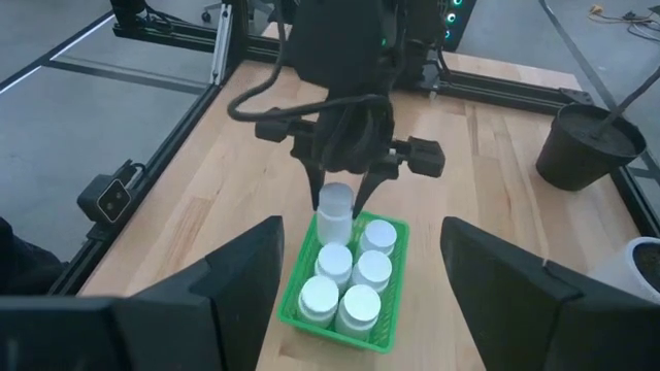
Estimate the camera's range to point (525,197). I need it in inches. about 20.7 in
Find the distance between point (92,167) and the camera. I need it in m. about 1.570 m
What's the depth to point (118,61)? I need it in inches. about 84.3 in
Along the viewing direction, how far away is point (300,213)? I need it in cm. about 46.8 cm
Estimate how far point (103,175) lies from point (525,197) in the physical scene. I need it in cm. about 60.0 cm
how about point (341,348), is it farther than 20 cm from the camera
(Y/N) Y
